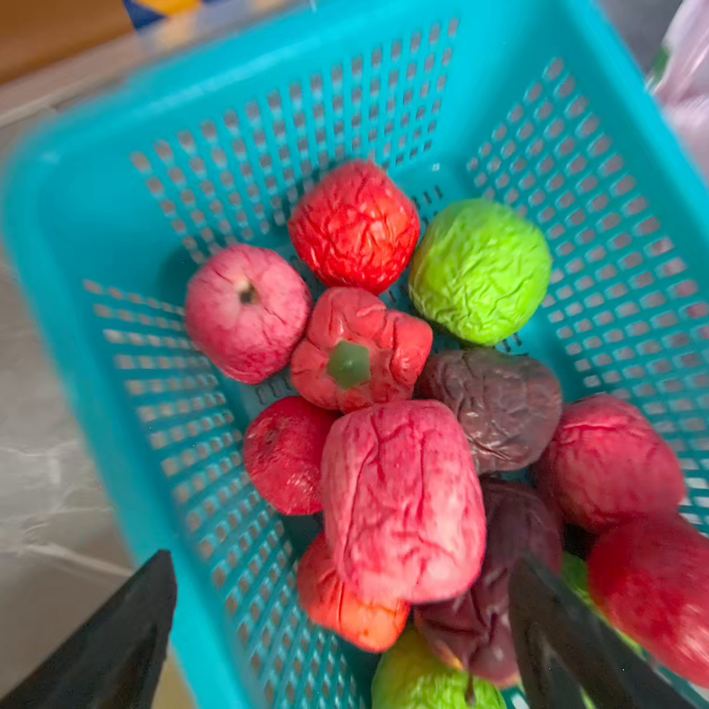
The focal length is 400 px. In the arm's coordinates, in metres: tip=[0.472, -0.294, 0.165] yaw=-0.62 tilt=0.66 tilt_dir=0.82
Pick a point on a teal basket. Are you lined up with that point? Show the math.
Teal basket: pixel (494, 99)
Going straight down, the gripper lands at: (333, 522)
Offset right in the picture ≈ 0.095 m
Offset up in the picture ≈ 0.207 m
Picture right, in the arm's axes = (cos(yaw), sin(yaw)) = (cos(-0.62), sin(-0.62)) = (0.814, -0.581)
Picture up, in the arm's axes = (-sin(yaw), cos(yaw)) = (0.581, 0.814)
Move = offset right * picture right + offset up * picture up = 0.095 * (0.814, -0.581) + 0.207 * (0.581, 0.814) = (0.198, 0.113) m
New position = tip + move = (0.472, -0.294) + (0.198, 0.113) = (0.670, -0.181) m
Length of the move = sqrt(0.198^2 + 0.113^2) = 0.228 m
Lined up (within 0.02 m)? 0.228 >= 0.02, so no
